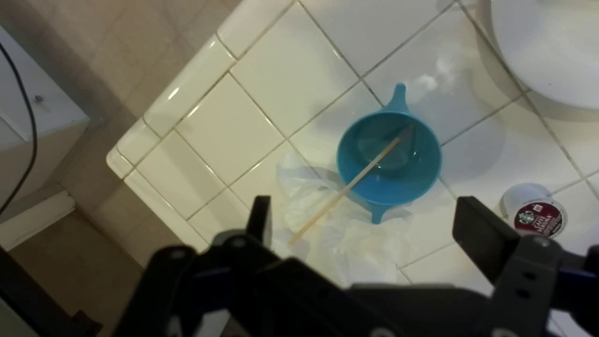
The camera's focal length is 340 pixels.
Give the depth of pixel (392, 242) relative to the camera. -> I'd estimate 429 mm.
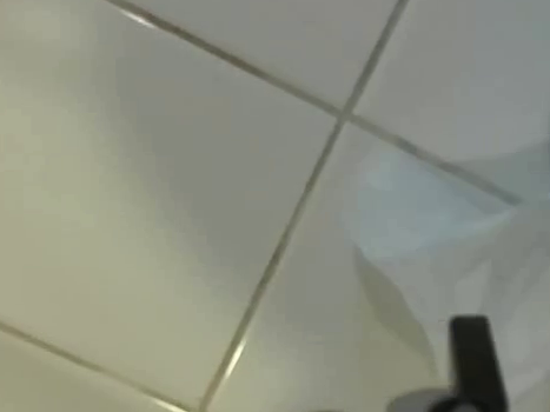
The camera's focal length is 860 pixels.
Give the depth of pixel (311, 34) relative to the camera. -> I'd estimate 241 mm.
